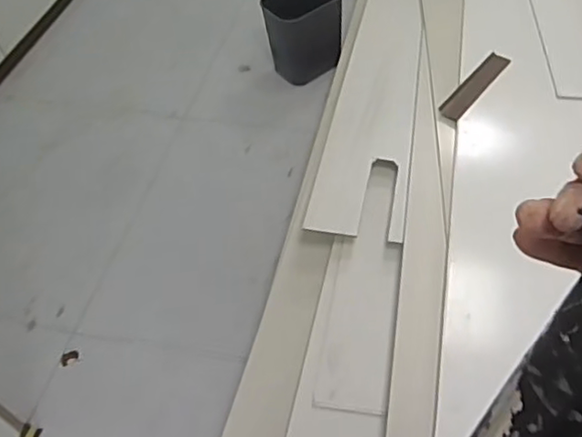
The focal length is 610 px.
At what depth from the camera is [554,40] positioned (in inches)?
66.84

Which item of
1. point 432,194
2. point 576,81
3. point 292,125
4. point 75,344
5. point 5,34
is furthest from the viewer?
point 5,34

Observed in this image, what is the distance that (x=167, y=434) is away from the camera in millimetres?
1634

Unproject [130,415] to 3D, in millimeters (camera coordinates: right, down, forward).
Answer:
(-391, 472, 1669)

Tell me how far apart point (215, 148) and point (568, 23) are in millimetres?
1241

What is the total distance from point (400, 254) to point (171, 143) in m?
1.110

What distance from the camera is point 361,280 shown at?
136.0 centimetres

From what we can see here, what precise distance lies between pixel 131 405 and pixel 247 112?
103.1 centimetres

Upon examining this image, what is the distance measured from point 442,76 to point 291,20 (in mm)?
724

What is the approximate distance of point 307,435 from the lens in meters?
1.239

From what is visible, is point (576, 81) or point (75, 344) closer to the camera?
point (576, 81)

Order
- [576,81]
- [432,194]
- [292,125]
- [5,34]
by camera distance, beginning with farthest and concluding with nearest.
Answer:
1. [5,34]
2. [292,125]
3. [576,81]
4. [432,194]

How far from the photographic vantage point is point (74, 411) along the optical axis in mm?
1669

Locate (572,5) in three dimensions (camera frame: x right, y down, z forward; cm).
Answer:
(92.7, -69.9, 184.2)

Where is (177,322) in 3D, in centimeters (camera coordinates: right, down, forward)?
(-30.8, 27.3, 180.6)

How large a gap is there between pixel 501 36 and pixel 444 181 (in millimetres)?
612

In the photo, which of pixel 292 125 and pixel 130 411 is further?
pixel 292 125

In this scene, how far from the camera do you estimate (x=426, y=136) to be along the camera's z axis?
4.990ft

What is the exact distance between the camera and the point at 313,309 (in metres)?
1.363

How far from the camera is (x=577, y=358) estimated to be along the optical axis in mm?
251

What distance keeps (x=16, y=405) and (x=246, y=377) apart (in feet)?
2.123

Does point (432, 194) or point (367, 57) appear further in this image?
point (367, 57)

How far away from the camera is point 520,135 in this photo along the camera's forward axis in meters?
1.471
